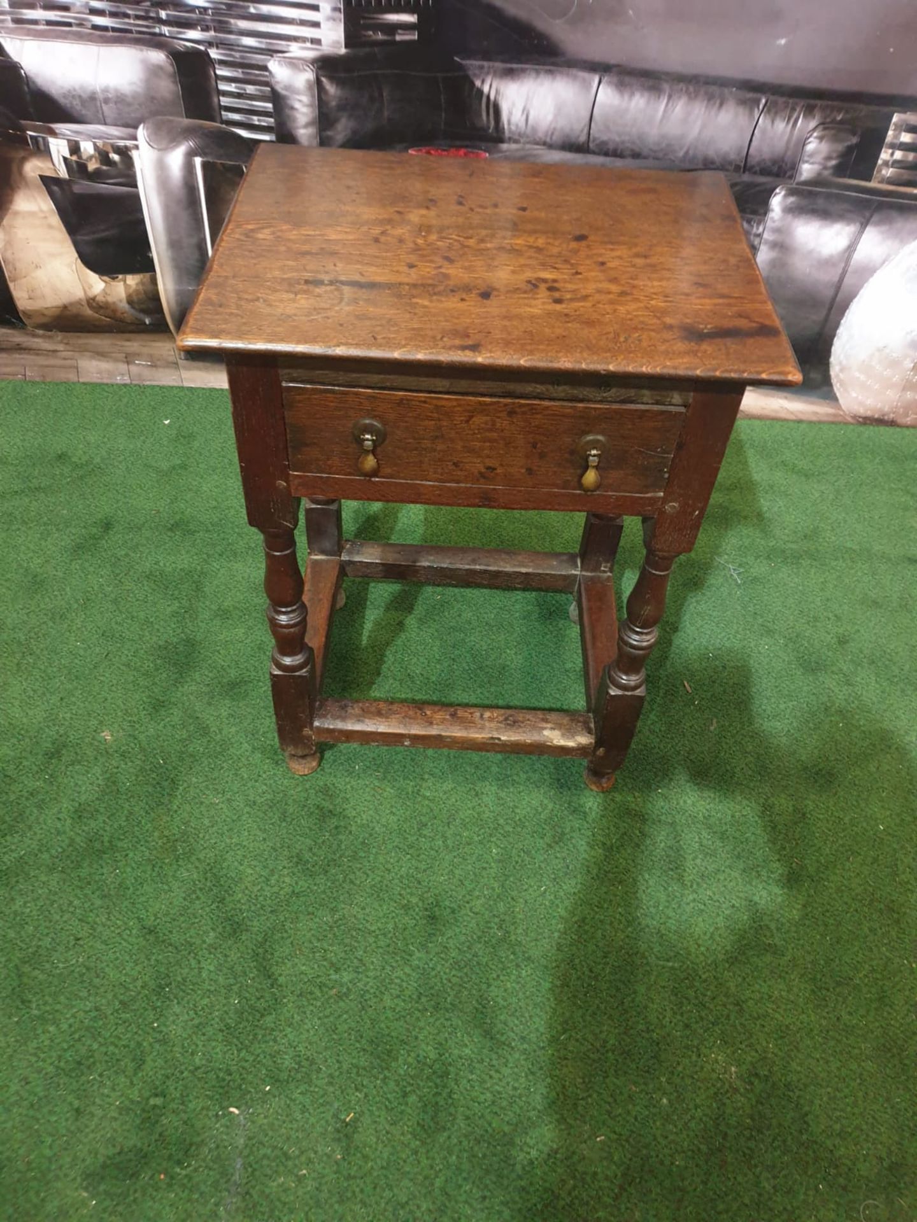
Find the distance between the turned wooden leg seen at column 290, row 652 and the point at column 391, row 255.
Roughly 55.3 cm in a straight line.

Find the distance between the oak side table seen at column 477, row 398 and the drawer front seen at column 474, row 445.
Roughly 6.1 cm in a straight line.

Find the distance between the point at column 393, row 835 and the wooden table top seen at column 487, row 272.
Roughly 81.2 cm in a straight line.

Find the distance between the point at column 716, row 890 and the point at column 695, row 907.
Roughly 4.5 cm in a straight line.

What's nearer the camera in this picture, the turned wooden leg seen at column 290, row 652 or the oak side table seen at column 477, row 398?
That's the oak side table.

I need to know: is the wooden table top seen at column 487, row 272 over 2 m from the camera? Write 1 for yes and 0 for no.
0

